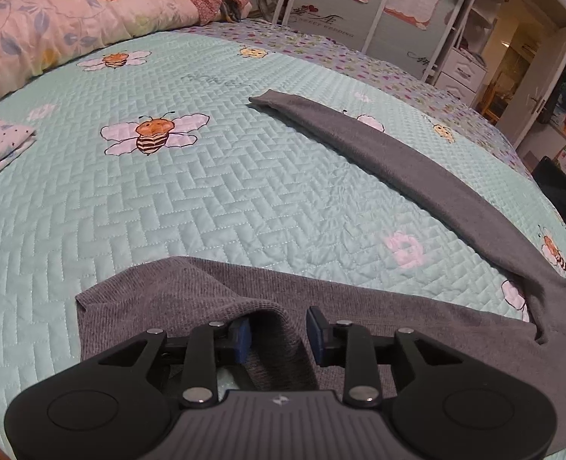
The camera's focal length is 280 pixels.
**So how much further back is the mint quilted bedspread located at column 208, row 195 than the spot at column 290, row 300, then? No need to be exact.**
6 cm

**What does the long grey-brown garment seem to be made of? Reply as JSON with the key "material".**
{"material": "fabric"}

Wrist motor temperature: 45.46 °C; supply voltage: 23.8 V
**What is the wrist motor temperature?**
45.46 °C

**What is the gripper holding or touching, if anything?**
It seems to have a fold of grey-brown fabric between its fingers.

**Identify the one closer to the camera: the spot at column 373, row 246 or the spot at column 284, row 272.**
The spot at column 284, row 272

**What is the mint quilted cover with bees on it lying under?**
The grey-brown garment

